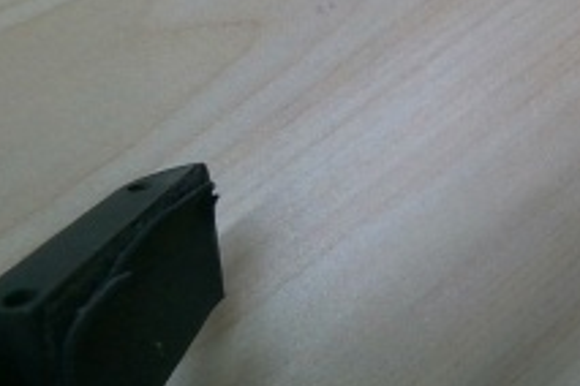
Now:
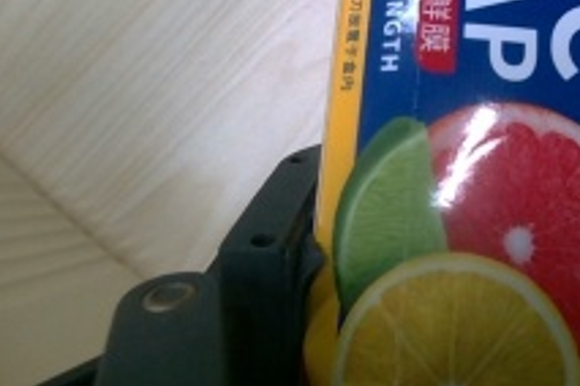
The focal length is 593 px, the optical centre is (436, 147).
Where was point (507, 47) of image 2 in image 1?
out of view
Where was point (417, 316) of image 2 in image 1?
out of view
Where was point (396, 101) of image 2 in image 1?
moved
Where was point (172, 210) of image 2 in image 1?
out of view
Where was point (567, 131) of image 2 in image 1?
out of view
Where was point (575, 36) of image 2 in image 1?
out of view
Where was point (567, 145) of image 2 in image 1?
out of view
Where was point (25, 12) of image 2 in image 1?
out of view
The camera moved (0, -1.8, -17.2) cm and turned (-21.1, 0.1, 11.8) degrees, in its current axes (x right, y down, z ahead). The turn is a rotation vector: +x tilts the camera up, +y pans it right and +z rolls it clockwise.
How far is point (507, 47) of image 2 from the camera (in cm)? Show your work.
Same point in image 1: out of view, so can't triangulate
Depth by eye ~ 8.6 cm
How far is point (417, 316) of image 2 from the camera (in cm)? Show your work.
Same point in image 1: out of view, so can't triangulate
Depth by eye ~ 7.3 cm
